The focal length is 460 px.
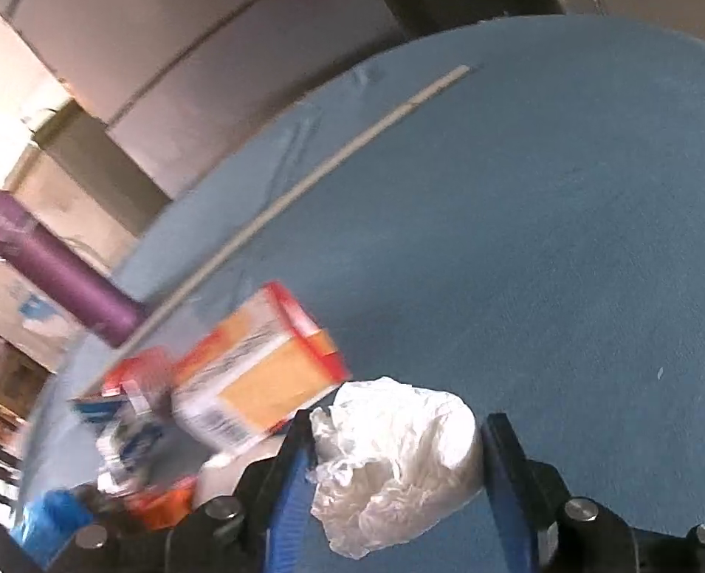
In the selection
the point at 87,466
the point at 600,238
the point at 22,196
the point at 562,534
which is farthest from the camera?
the point at 22,196

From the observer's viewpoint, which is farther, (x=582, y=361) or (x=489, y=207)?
(x=489, y=207)

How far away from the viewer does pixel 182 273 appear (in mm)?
475

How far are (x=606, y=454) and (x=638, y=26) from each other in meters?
0.38

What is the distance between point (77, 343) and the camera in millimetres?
579

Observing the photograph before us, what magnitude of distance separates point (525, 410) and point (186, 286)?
0.36 meters

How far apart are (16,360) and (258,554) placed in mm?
3611

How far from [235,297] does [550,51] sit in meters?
0.35

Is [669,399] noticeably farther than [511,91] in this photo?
No

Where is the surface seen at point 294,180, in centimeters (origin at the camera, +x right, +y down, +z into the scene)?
(-5.9, -10.6, 44.7)

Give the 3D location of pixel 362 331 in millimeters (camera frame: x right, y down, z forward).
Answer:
(6, 26, 263)

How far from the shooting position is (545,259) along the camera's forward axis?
219 mm

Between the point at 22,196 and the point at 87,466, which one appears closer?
the point at 87,466

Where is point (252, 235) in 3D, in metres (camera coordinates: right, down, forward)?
(-0.095, -0.049, 0.425)

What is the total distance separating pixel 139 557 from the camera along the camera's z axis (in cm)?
6.9

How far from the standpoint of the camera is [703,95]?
0.21 m

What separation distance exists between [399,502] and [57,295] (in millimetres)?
447

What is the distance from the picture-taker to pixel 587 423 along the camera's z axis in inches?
6.25

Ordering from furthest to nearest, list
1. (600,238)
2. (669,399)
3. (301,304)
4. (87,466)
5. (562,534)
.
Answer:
(87,466)
(301,304)
(600,238)
(669,399)
(562,534)

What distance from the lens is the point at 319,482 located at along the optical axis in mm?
113

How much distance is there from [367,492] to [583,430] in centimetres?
9.9

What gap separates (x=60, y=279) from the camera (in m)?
0.41

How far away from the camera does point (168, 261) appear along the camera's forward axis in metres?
0.52
